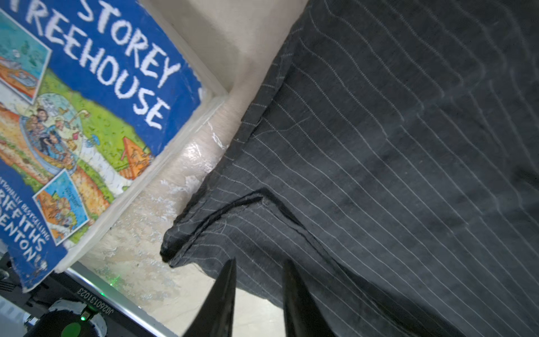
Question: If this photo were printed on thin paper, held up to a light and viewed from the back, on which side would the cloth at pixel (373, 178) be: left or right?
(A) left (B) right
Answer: A

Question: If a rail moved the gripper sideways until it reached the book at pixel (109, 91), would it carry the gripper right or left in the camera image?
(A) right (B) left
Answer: B

